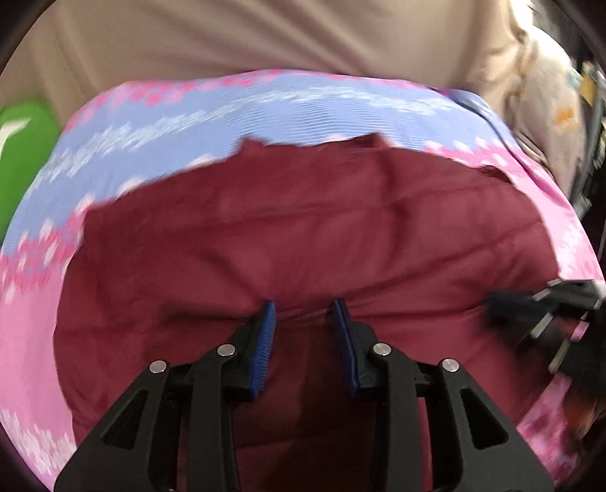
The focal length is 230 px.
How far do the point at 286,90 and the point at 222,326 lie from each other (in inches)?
16.39

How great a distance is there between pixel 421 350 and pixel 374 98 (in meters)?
0.472

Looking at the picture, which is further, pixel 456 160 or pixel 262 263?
pixel 456 160

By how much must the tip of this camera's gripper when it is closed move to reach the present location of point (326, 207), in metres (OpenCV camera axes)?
(0.016, -0.060, 0.008)

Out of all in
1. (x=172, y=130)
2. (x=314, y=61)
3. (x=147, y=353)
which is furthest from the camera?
(x=314, y=61)

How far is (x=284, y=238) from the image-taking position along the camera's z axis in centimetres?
12.4

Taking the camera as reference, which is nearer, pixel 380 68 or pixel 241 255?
pixel 241 255

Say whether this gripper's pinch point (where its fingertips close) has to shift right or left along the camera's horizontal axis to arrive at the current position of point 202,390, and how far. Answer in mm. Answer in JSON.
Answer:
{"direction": "left", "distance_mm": 29}

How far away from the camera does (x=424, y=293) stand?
0.374 feet

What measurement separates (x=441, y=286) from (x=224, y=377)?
0.392 feet

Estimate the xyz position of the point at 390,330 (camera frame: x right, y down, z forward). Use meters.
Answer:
(0.044, 0.040, 0.103)

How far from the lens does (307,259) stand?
0.393 feet

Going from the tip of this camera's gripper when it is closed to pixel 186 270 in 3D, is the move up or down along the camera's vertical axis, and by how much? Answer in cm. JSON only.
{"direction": "up", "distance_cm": 2.3}

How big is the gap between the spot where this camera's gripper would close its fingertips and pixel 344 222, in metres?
0.056

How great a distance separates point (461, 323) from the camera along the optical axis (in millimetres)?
105

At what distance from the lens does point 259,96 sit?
347mm

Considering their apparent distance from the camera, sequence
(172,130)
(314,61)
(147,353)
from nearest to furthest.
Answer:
(147,353) → (172,130) → (314,61)

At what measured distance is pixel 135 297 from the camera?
0.107 metres

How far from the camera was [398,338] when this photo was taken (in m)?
0.100

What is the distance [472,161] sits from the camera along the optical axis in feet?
1.121

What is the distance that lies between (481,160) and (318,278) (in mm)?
480

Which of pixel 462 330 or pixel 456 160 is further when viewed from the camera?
pixel 456 160

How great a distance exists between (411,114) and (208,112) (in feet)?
1.302

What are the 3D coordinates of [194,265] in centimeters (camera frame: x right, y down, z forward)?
(-5.7, 0.9, 11.5)

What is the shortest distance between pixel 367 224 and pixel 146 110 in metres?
0.450

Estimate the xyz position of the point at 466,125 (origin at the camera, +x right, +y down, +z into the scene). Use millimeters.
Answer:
(405, -304, 399)

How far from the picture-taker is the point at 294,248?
0.398ft
